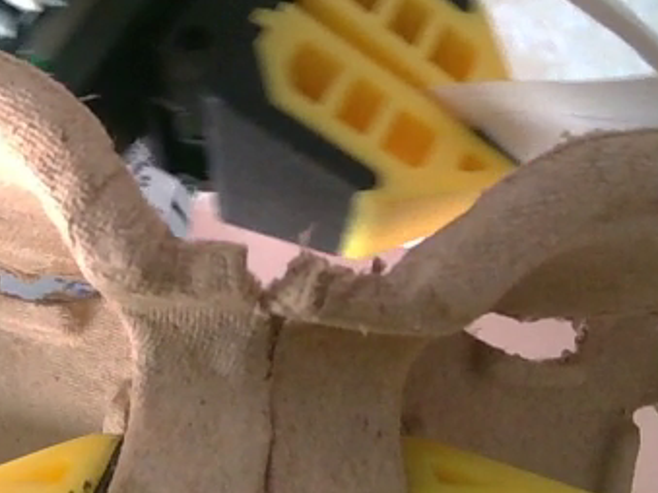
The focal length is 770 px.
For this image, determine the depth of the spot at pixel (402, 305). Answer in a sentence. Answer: The spot at pixel (402, 305) is at a depth of 2.9 in.
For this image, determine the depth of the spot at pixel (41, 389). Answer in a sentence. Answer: The spot at pixel (41, 389) is at a depth of 4.3 in.
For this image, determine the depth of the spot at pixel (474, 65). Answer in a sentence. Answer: The spot at pixel (474, 65) is at a depth of 6.3 in.
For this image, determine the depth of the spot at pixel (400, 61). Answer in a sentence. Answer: The spot at pixel (400, 61) is at a depth of 6.0 in.
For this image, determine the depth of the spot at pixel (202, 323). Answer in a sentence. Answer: The spot at pixel (202, 323) is at a depth of 2.9 in.
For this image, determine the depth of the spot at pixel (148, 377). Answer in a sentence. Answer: The spot at pixel (148, 377) is at a depth of 2.9 in.
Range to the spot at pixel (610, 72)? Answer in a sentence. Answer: The camera depth at the spot at pixel (610, 72) is 16.0 in.
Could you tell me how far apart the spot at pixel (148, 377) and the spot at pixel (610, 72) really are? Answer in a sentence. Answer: The distance separating the spot at pixel (148, 377) and the spot at pixel (610, 72) is roughly 15.1 in.
